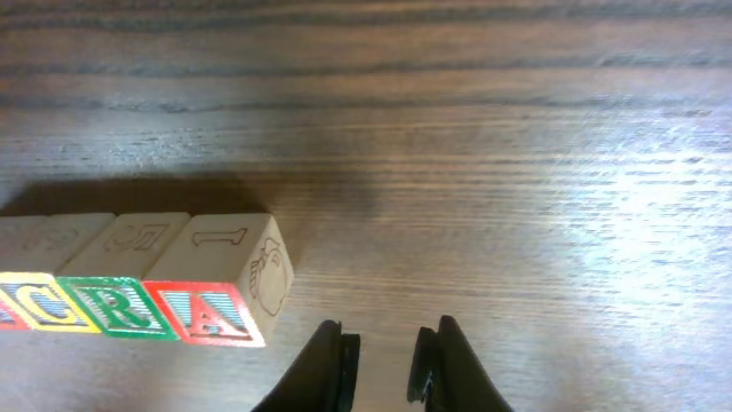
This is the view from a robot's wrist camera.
The side-to-side move that centers the gripper on the cube seen at (47, 246) is 10.1 centimetres left.
To center the yellow block seen at (39, 287) on the tool axis, the gripper moves 9.8 centimetres left and 0.2 centimetres up.
The along-axis distance from the fingertips to the cube seen at (47, 246) works out to 2.9 centimetres.
Depth-wise, along the approach, the yellow block seen at (39, 287) lies in front of the fingers by 1.9 centimetres.
